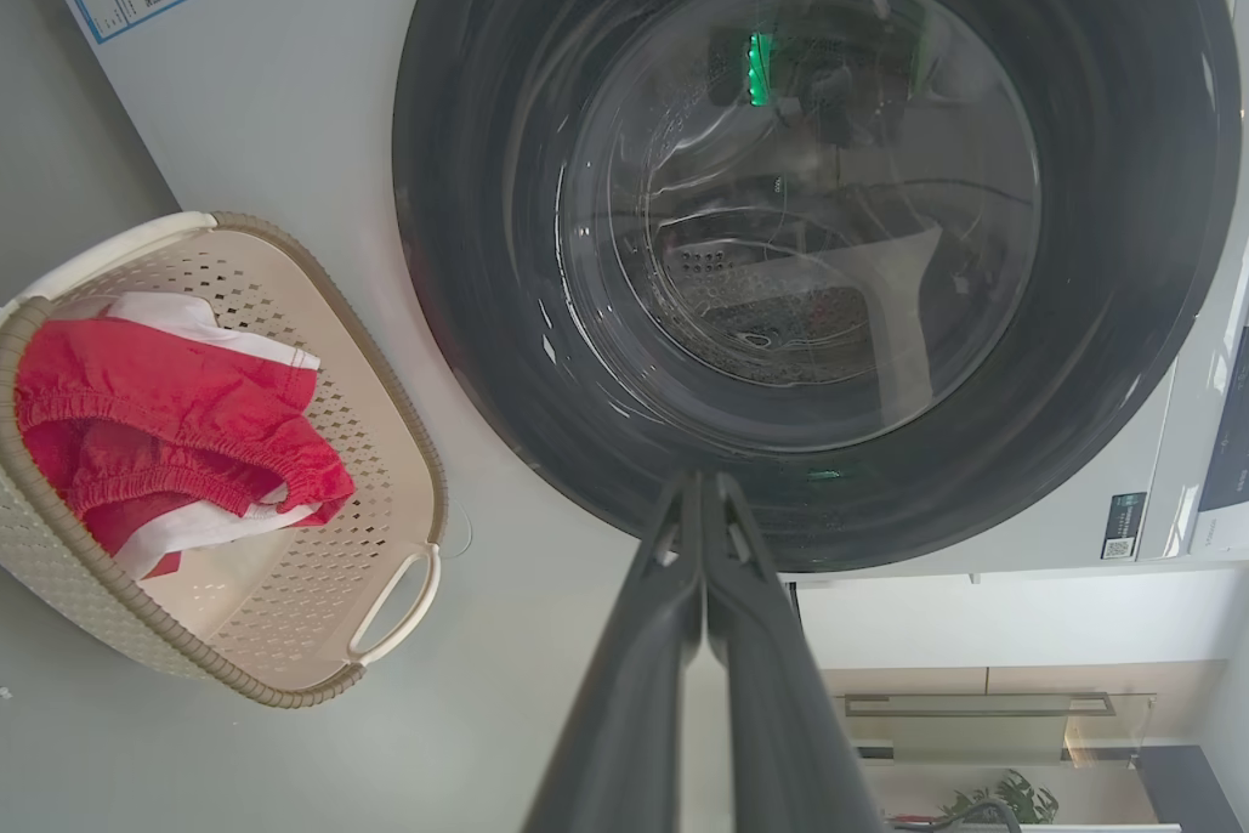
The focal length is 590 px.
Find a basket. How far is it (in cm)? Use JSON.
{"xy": [250, 622], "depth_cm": 40.1}
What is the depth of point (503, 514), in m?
0.52
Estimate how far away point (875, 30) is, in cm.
32.6
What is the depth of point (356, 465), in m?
0.47
